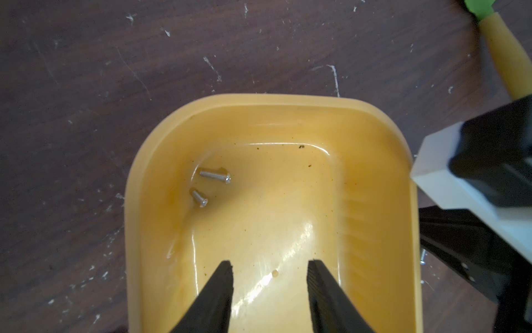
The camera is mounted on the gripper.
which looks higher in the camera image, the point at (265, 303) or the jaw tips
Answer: The jaw tips.
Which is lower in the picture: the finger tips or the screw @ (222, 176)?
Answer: The finger tips.
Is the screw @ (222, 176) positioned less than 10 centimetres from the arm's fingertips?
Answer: Yep.
